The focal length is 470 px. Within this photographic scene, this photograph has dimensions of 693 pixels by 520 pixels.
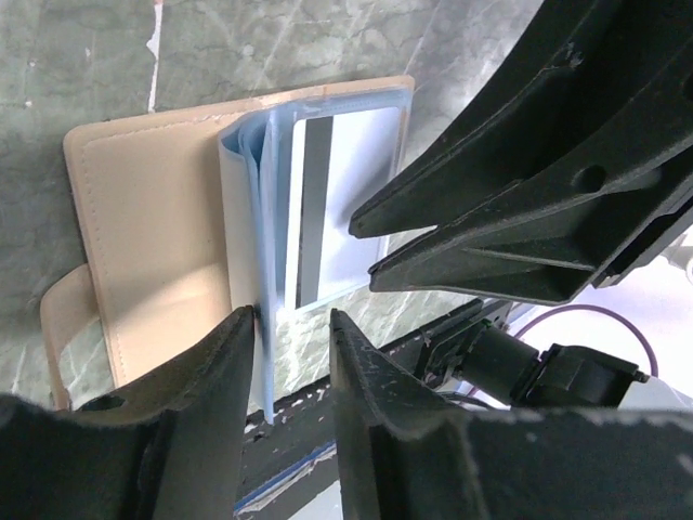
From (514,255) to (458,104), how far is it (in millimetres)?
139

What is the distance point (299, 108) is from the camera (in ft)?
0.559

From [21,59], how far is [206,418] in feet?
0.310

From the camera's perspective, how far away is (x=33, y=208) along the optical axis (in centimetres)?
11.9

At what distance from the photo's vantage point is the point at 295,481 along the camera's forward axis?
1.019 feet

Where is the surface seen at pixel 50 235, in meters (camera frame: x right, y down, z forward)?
(-0.084, -0.007, 0.126)

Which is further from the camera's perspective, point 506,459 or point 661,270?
point 661,270

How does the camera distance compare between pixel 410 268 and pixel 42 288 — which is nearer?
pixel 42 288

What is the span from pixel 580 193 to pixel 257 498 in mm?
249

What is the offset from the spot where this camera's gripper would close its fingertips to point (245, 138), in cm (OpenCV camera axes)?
(-1.5, -5.8, 0.0)

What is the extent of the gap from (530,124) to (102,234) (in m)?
0.153

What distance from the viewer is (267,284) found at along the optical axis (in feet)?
0.488

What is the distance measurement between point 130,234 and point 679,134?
15.9cm

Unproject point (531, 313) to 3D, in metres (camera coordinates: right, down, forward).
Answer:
(0.266, 0.078, 0.698)

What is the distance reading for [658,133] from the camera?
0.431 ft

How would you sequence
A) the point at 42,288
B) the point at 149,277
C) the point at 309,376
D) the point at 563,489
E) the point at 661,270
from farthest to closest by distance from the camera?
the point at 661,270, the point at 309,376, the point at 149,277, the point at 42,288, the point at 563,489

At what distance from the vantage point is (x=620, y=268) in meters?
0.181

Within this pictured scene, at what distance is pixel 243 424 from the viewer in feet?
0.409

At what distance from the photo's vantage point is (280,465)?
11.63 inches

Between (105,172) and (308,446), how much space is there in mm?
241

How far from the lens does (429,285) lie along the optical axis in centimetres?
18.4

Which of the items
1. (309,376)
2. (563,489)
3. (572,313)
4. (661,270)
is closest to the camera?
(563,489)

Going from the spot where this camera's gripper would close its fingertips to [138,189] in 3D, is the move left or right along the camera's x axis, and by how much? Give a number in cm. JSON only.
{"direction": "left", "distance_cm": 4.7}

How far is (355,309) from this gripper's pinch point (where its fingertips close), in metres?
0.141

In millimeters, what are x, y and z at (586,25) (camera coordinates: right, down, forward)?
(75, -74, 153)

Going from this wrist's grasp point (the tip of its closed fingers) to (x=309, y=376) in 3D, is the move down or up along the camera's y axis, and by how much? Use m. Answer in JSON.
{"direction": "down", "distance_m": 0.051}

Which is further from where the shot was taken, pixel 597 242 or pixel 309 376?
pixel 309 376
